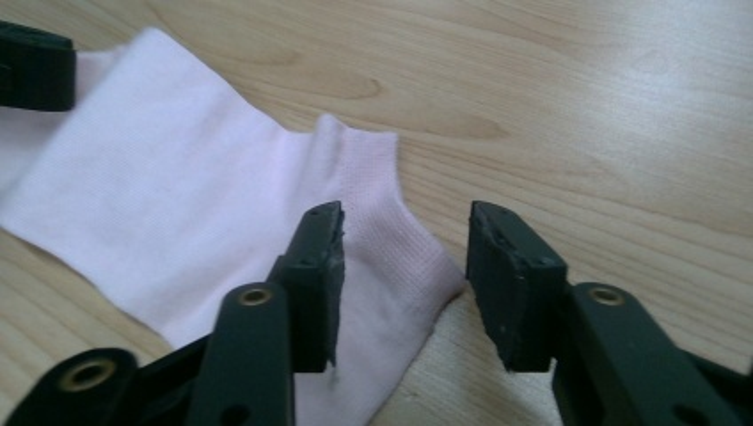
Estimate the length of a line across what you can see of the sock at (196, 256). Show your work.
True size: about 8.1 cm
Edge pixels: (151, 329), (277, 125)
Size in pixels = sqrt((277 - 151)^2 + (329 - 125)^2) = 240 px
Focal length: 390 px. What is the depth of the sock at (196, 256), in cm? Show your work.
Depth = focal length * true size / size in pixels = 390 * 8.1 / 240 = 13.2 cm
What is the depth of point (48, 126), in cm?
15.8
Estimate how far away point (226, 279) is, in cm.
11.1
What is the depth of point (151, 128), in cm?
14.6
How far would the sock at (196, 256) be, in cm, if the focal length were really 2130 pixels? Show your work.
Depth = focal length * true size / size in pixels = 2130 * 8.1 / 240 = 71.9 cm
